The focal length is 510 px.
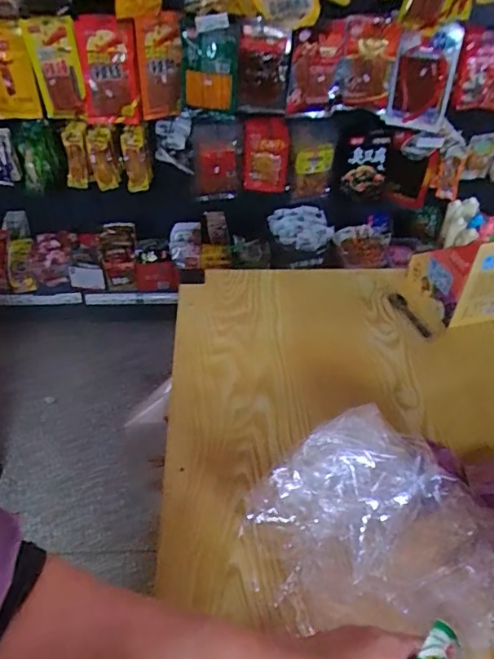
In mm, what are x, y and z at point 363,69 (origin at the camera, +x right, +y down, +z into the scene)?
(358, -800, 1584)

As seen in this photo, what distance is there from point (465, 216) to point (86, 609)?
28.20 inches

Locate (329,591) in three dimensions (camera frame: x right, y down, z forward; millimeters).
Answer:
(77, 244, 479)

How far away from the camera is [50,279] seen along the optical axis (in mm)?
1848

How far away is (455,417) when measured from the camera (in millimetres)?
1031

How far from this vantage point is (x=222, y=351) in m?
0.77

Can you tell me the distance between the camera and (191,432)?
64.6 centimetres

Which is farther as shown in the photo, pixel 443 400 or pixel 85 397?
pixel 85 397

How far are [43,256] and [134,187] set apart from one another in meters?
0.41

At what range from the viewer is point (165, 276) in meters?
1.88

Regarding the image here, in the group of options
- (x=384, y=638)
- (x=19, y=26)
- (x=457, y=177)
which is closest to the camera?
(x=384, y=638)

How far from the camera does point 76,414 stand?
169.8 cm

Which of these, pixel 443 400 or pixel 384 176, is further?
pixel 384 176

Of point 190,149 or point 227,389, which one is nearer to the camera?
point 227,389

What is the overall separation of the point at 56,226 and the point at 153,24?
2.786 ft

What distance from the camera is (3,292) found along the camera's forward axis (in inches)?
74.50

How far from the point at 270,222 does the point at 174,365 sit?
1184 mm

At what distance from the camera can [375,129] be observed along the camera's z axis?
171.7cm

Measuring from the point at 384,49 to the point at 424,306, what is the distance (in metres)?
1.08

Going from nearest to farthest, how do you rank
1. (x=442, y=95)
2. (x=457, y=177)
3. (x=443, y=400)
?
1. (x=443, y=400)
2. (x=442, y=95)
3. (x=457, y=177)

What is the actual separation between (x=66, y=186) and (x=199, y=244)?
0.52m

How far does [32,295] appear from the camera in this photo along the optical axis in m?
1.89

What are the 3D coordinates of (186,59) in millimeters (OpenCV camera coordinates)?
(-175, -776, 1481)
